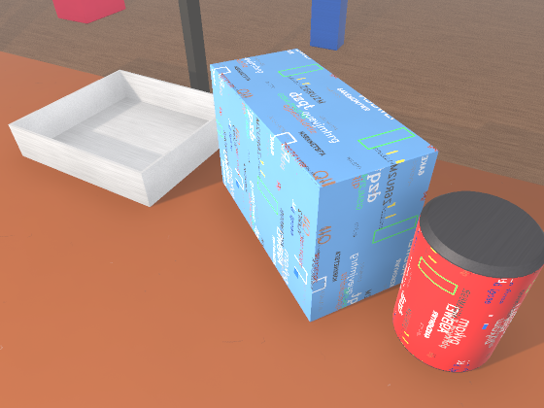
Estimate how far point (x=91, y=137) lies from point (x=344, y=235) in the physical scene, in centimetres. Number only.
39
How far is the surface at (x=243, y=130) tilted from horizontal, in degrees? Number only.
90
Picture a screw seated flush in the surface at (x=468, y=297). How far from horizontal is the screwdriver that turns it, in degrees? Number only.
0
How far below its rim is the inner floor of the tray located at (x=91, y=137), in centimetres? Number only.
4
